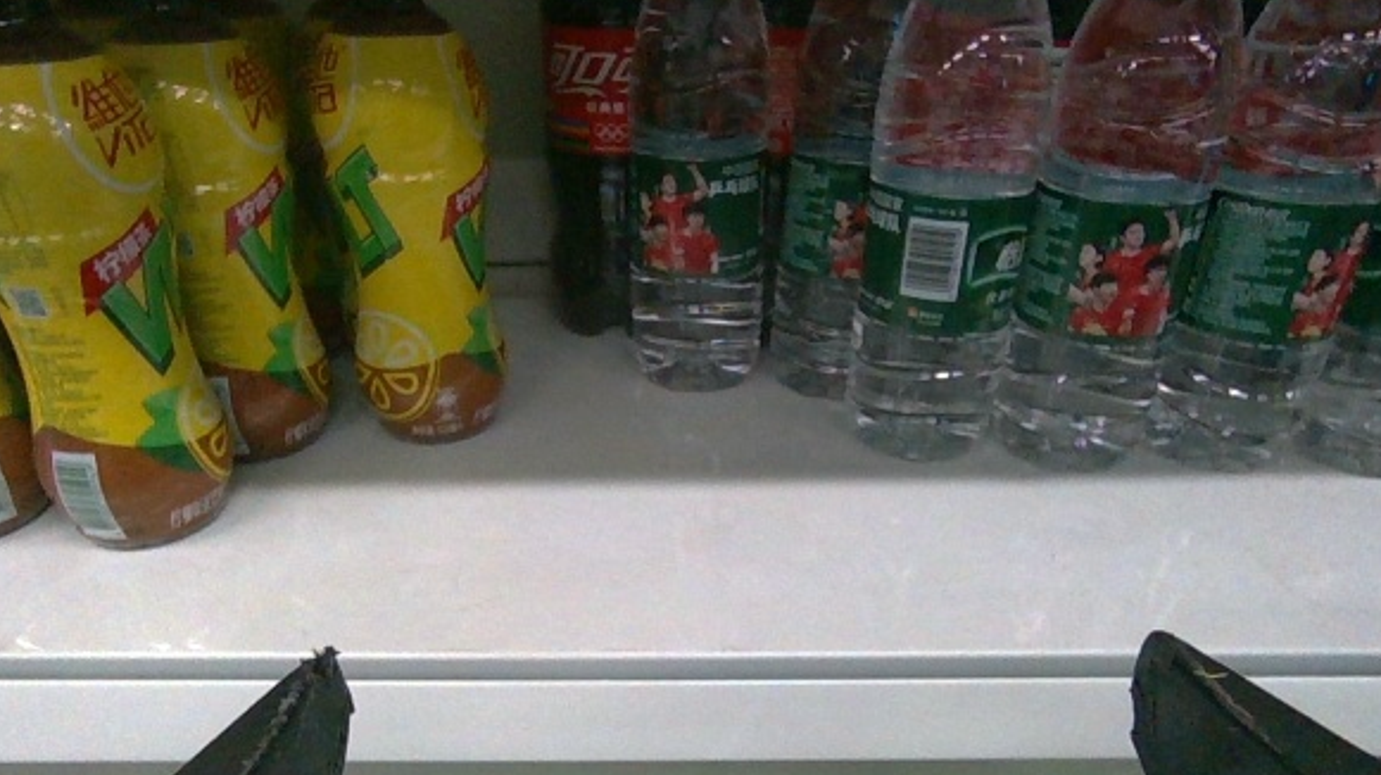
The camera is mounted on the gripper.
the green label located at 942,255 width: 0.059 meters
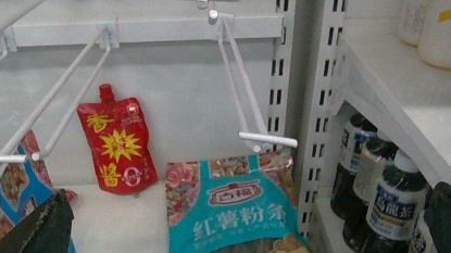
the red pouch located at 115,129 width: 0.088 meters
